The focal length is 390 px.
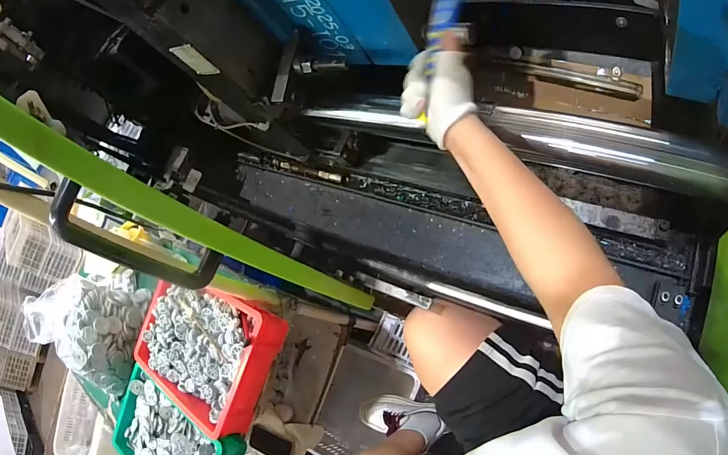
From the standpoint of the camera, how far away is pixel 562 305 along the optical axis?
345 millimetres

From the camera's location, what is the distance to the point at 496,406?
0.47 metres

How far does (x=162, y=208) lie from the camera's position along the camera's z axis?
282 millimetres

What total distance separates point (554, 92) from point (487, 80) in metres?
0.18

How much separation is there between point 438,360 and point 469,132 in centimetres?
32.3

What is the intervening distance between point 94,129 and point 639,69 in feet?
6.15

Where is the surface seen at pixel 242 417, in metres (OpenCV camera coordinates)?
(-0.209, 0.350, 0.621)

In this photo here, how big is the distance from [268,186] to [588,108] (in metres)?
0.71

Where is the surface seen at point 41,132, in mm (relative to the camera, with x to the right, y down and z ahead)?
(-207, -55, 182)

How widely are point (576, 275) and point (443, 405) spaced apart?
11.46 inches

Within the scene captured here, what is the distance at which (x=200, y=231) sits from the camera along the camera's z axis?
322 mm

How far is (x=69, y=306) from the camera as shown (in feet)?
2.37

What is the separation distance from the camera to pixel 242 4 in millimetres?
440

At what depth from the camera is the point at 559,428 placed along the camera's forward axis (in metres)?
0.23

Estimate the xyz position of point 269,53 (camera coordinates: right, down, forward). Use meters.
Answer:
(-0.135, -0.250, 0.512)

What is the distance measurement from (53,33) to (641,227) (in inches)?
46.36

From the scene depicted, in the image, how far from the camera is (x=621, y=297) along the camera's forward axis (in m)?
0.28

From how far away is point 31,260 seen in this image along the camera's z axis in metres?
1.93
